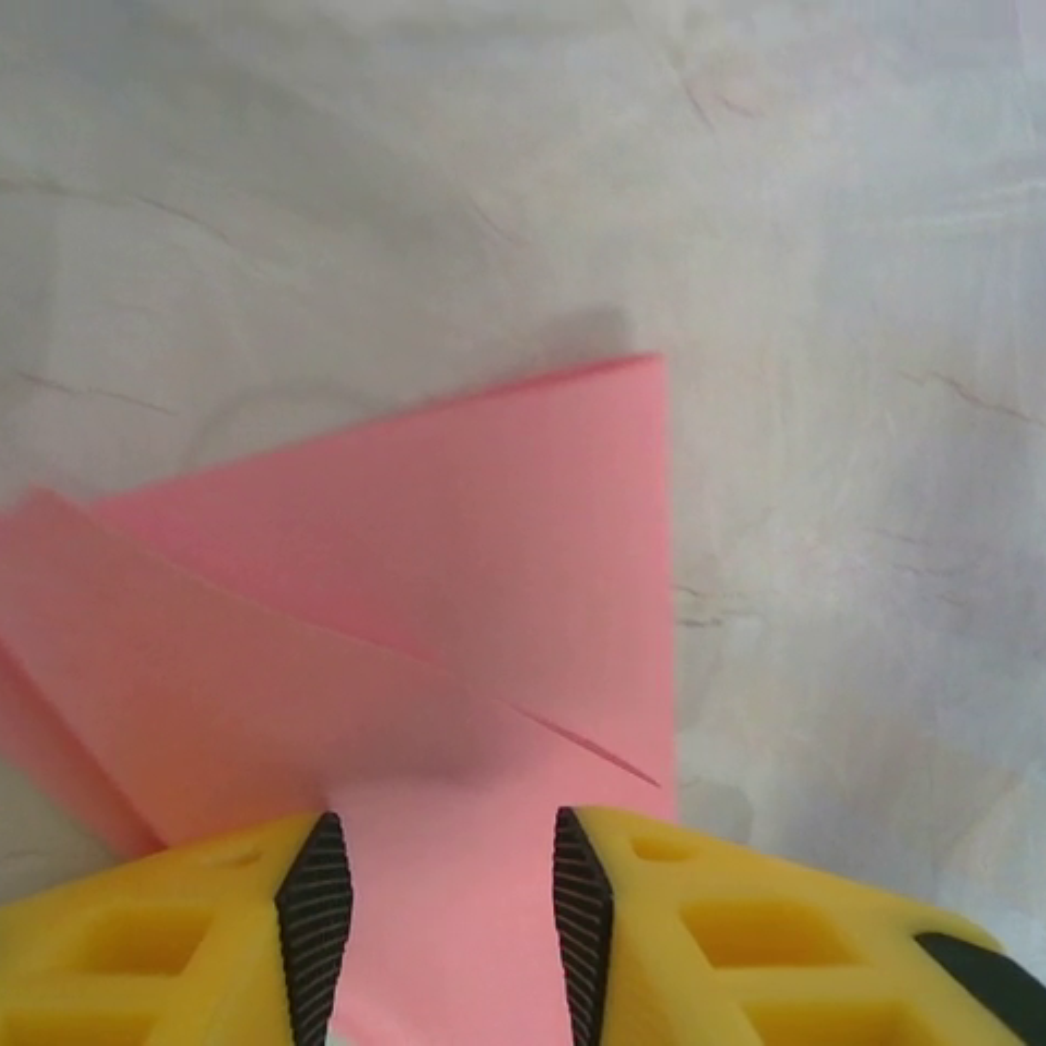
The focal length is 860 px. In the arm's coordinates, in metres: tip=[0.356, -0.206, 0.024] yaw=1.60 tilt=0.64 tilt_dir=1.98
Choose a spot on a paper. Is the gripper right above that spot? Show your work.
Paper: pixel (395, 622)
Going straight down, the gripper lands at: (405, 818)
Gap right in the image ≈ -0.001 m
Gap up in the image ≈ 0.025 m
Image right, in the arm's axes = (cos(yaw), sin(yaw)) = (cos(1.60), sin(1.60)) = (-0.029, 1.000)
Image up, in the arm's axes = (-sin(yaw), cos(yaw)) = (-1.000, -0.029)
Move = gap right * image right + gap up * image up = -0.001 * (-0.029, 1.000) + 0.025 * (-1.000, -0.029) = (-0.025, -0.002) m
New position = tip + move = (0.356, -0.206) + (-0.025, -0.002) = (0.331, -0.208) m
Length of the move = sqrt((-0.025)^2 + (-0.002)^2) = 0.025 m
Lined up (within 0.02 m)? 0.025 >= 0.02, so no
